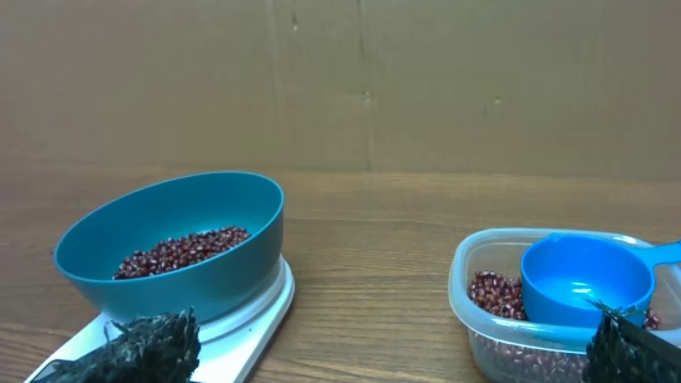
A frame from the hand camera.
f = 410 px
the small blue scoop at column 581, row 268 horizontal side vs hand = Right
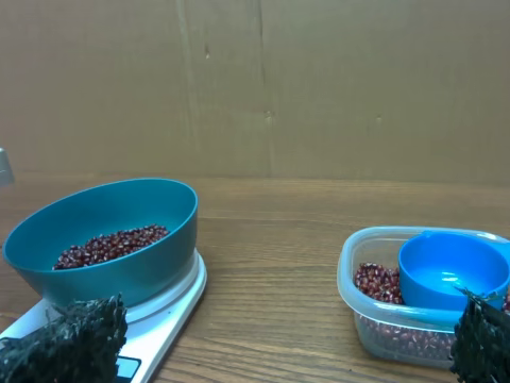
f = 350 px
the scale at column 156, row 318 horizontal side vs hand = Left
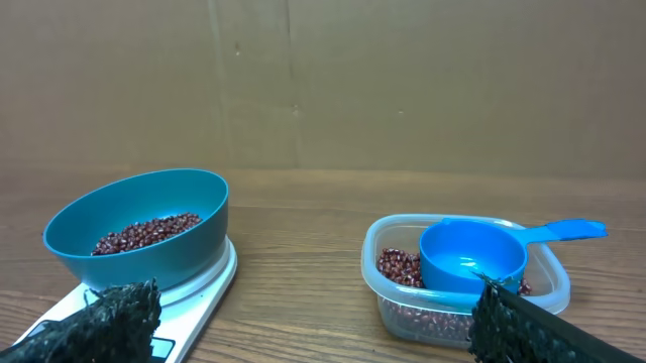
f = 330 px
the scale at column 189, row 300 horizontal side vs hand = Left
